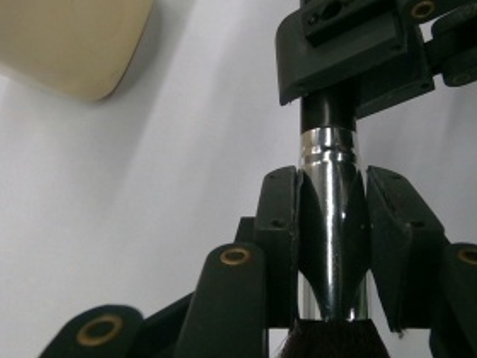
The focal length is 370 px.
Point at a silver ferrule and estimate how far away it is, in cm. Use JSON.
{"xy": [334, 213], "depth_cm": 8.5}
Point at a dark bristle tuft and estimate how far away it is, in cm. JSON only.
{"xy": [334, 352], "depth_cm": 7.7}
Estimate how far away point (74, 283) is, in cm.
19.7
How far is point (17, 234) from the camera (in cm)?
20.6
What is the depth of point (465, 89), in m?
0.183
